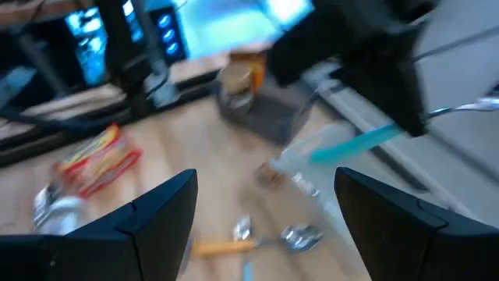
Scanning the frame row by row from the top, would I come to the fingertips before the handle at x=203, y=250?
yes
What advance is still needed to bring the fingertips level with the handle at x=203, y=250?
198 millimetres
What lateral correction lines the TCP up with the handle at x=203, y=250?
left 77 millimetres
